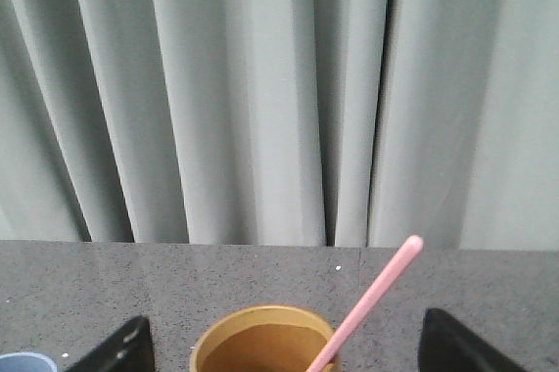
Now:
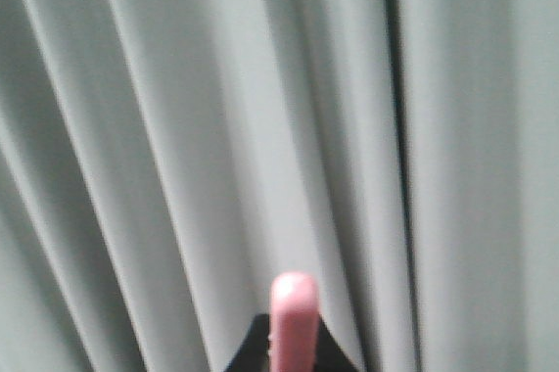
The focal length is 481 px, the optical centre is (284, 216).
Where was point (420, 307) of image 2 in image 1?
[377, 129]
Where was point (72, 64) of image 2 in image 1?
out of view
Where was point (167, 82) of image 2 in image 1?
out of view
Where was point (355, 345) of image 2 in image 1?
[314, 163]
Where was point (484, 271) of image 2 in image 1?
[440, 99]
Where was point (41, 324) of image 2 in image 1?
[12, 121]
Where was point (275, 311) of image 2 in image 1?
moved
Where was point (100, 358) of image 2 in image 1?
[71, 160]
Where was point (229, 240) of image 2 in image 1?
[203, 48]
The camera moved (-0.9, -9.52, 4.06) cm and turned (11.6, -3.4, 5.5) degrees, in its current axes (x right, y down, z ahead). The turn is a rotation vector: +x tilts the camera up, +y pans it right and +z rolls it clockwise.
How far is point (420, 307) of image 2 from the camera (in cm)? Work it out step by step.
Same point in image 1: (377, 129)
Lens distortion: small
Corrected for the turn = (377, 129) rotated by (-11.6, 3.4, -5.5) degrees = (401, 217)
Shift in y = 217 - 307 = -90 px
Pixels from centre = 217 - 216 = 1 px
Depth = (focal length * move down - pixels from centre * move ahead) / shift = (481 * (-9.52) - 1 * 4.06) / (-90) = (-4579.12 - 4.06) / (-90) = -4583.18 / (-90) = 50.9 cm
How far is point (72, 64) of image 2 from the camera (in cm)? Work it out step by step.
Same point in image 1: out of view, so can't triangulate
Depth by eye ≈ 48.1 cm
